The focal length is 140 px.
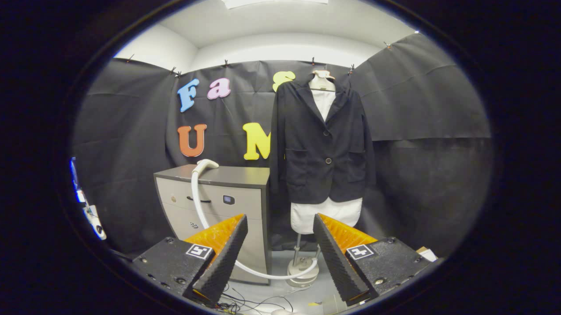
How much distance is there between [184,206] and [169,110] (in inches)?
43.62

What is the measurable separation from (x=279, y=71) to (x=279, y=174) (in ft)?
3.243

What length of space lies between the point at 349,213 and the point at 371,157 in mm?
305

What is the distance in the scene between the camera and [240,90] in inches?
38.98

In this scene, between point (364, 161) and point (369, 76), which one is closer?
point (364, 161)

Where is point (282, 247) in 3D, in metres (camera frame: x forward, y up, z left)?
(1.093, -0.984, -0.017)

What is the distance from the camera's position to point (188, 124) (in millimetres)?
1002

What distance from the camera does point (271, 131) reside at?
23.76 inches

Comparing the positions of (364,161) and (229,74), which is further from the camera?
(229,74)

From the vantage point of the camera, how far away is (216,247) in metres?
0.074

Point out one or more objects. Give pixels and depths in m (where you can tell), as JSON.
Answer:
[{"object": "small box", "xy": [424, 253]}, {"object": "dark blazer", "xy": [322, 139], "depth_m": 0.541}, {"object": "grey drawer cabinet", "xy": [227, 193], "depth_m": 0.454}]

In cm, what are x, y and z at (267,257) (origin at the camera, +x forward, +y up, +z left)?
(49.0, -53.0, 6.4)

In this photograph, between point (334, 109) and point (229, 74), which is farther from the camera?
point (229, 74)

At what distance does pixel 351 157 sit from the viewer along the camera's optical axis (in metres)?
0.540

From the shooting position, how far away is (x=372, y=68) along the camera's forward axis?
2.114 ft

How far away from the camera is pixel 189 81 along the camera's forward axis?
95.3 cm

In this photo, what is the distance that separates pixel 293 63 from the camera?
97.7cm

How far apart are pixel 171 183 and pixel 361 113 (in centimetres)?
91.4
